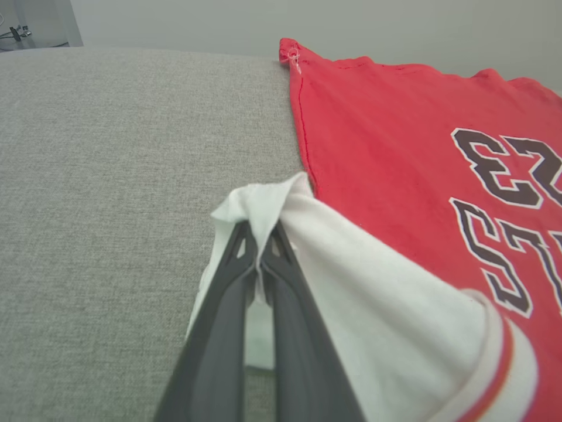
Compute the depth of the spot at column 55, row 89 in camera coordinates. Answer in cm. Reply in plain English. The image puts the spot at column 55, row 89 at a depth of 21 cm.
How far away does the spot at column 26, row 27 sit from the point where this was shot in cm? Reply in plain English. The image puts the spot at column 26, row 27 at a depth of 106 cm.
Distance of the spot at column 212, row 330 from the lens in cm? Reply in plain English. By my estimate, the spot at column 212, row 330 is 6 cm from the camera.
What distance is the spot at column 85, row 271 from the camera at in cm? Reply in plain English. The spot at column 85, row 271 has a depth from the camera of 13 cm.
The spot at column 388, row 19 is how far from the camera in cm? Reply in plain English. The spot at column 388, row 19 lies at roughly 50 cm from the camera.
Find the distance between the spot at column 273, row 74 and the camera. Answer in cm. Reply in plain English. The spot at column 273, row 74 appears at a camera distance of 28 cm.
